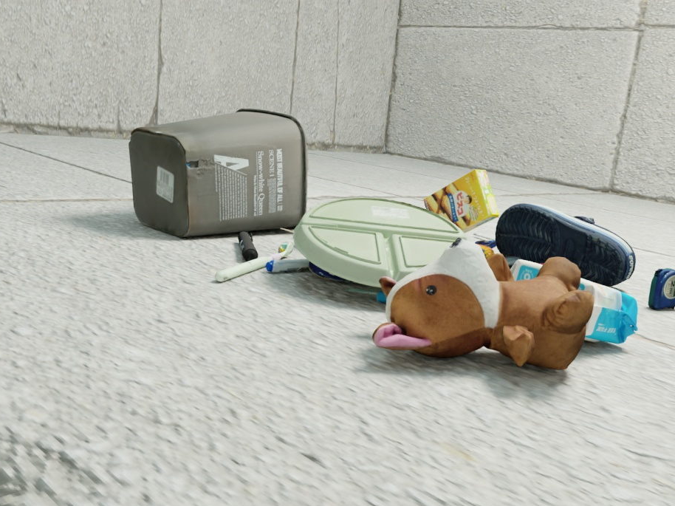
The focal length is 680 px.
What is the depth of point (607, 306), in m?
0.724
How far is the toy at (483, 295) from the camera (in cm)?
63.3
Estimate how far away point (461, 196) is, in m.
1.175
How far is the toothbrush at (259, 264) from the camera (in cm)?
88.2
